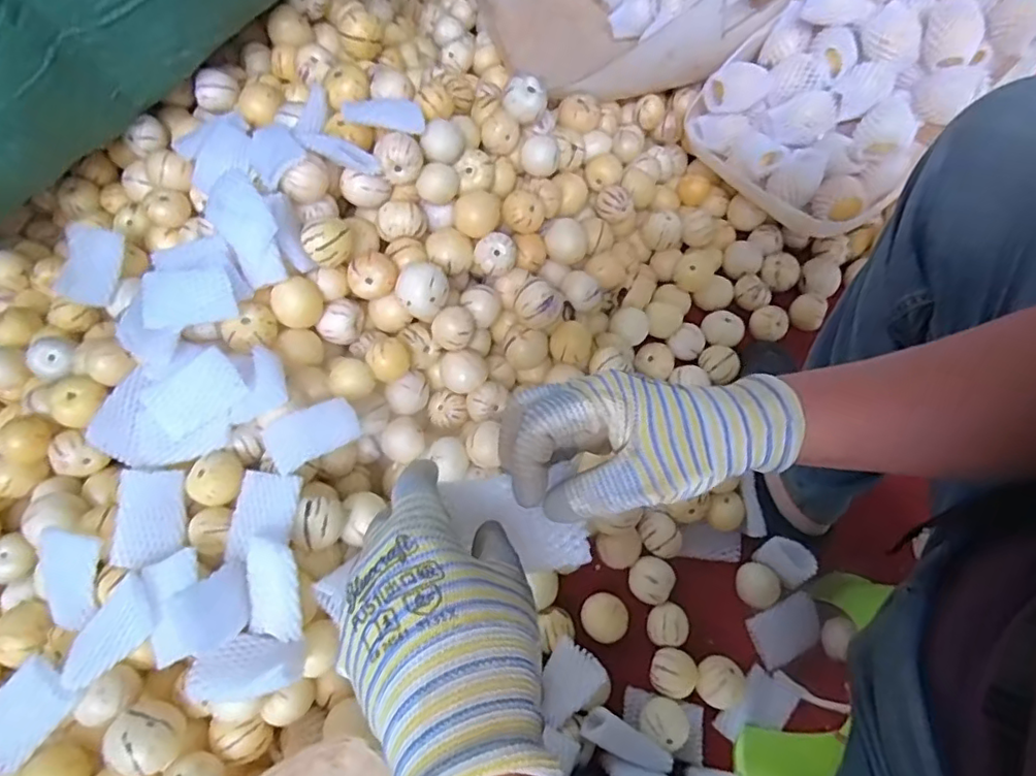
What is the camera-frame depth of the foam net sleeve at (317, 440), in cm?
57.6
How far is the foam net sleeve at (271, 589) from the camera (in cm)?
50.9
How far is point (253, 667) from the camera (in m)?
0.471
